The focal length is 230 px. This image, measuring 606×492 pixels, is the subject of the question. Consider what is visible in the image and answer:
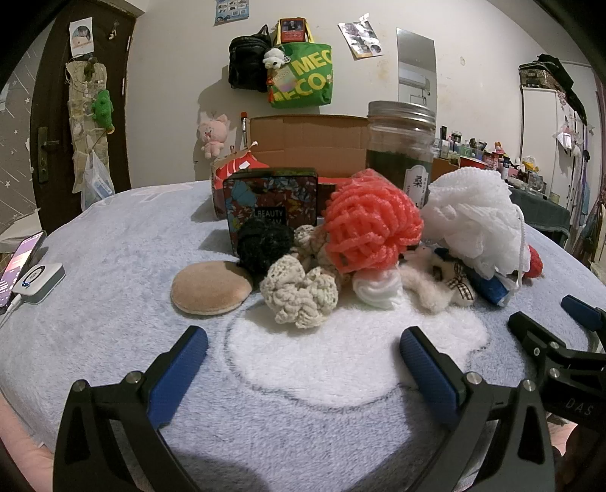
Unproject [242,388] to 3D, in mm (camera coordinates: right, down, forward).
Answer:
(-25, 52, 84)

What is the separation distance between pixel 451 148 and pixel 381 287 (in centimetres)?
141.5

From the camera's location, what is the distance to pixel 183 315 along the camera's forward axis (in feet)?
0.391

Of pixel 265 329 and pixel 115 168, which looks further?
pixel 115 168

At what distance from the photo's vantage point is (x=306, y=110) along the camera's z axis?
1102 millimetres

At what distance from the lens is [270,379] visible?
0.292 ft

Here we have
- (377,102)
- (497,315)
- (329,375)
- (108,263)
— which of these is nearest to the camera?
(329,375)

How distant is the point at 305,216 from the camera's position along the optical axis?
0.533ft

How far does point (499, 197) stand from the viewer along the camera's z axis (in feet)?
0.339

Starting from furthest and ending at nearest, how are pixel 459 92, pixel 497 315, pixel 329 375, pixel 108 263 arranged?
pixel 459 92 → pixel 108 263 → pixel 497 315 → pixel 329 375

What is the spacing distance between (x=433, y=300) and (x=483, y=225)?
5.6 centimetres

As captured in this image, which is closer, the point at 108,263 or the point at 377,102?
the point at 377,102

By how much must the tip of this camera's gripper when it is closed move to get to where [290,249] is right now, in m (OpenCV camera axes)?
(-0.008, -0.043, 0.018)

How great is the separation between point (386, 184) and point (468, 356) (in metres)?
0.106

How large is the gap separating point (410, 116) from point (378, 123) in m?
0.026

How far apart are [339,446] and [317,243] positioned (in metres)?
0.114

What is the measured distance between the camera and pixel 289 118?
0.408 metres

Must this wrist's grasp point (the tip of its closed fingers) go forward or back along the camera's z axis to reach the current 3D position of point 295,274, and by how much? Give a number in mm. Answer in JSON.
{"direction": "back", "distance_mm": 18}

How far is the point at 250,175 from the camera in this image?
0.157 m

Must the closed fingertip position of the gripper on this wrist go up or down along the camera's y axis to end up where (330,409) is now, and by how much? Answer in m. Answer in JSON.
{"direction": "down", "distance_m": 0.022}

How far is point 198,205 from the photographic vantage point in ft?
0.992

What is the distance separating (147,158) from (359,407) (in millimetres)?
1647

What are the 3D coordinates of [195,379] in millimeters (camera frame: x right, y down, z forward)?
(-48, 52, 85)

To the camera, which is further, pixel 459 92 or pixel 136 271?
pixel 459 92

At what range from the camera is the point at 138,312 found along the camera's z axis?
4.61 inches

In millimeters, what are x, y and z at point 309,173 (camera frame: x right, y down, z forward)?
(4, -63, 156)

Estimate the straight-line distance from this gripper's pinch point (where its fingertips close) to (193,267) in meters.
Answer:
0.081
